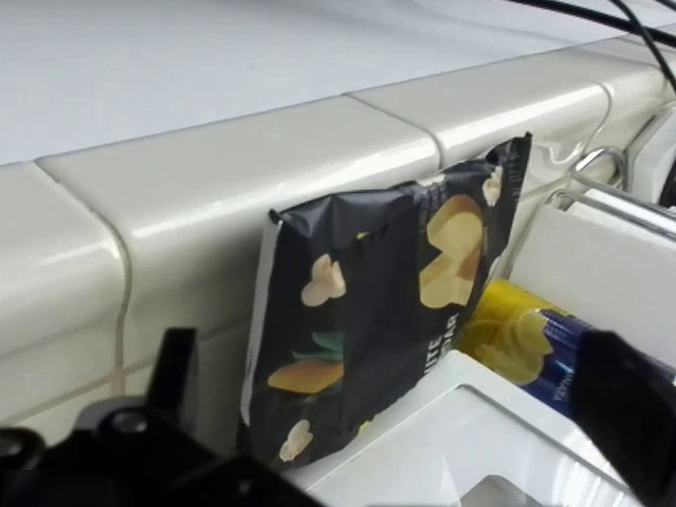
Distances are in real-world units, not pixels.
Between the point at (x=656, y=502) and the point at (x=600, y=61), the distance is 36.0 cm.
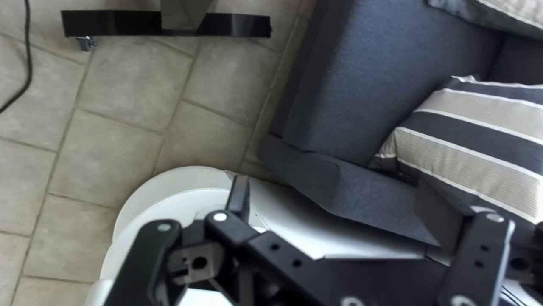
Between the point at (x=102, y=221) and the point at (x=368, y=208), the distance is 86.7 cm.
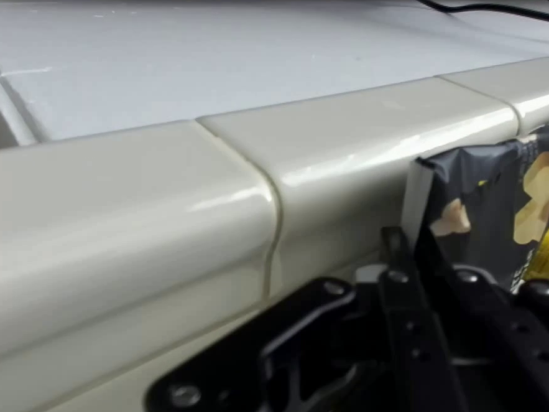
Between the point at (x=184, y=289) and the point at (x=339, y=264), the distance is 6.5 cm.
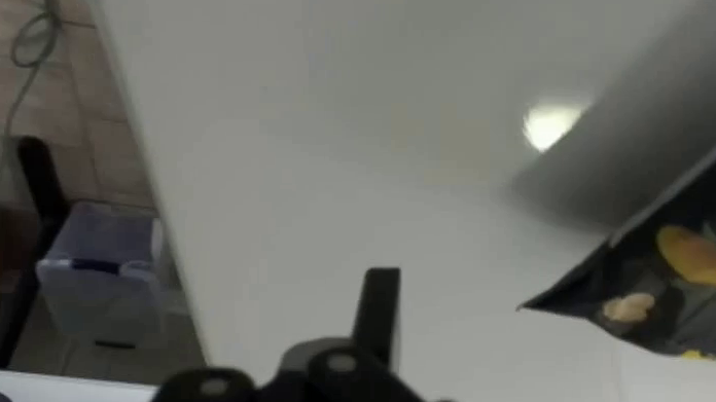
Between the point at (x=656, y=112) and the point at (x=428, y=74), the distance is 7.8 cm.
